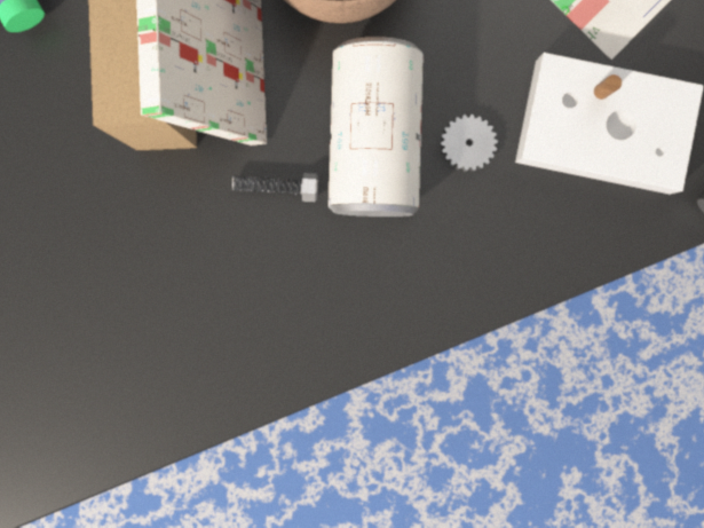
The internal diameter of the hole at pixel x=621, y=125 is 2.3 centimetres.
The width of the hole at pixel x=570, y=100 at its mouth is 1.2 centimetres.
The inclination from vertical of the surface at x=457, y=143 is 90 deg.
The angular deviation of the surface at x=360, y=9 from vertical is 2 deg.
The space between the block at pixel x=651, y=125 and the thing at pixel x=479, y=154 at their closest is 1.8 centimetres.
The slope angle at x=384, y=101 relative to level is 7 deg.
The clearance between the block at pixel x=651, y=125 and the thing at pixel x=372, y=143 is 7.8 centimetres.
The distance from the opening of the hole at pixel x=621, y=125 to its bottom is 1.1 centimetres.
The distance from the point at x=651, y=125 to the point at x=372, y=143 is 21.5 centimetres.
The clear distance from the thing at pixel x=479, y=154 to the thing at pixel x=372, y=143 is 2.3 centimetres.
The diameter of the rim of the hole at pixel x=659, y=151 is 0.7 centimetres.
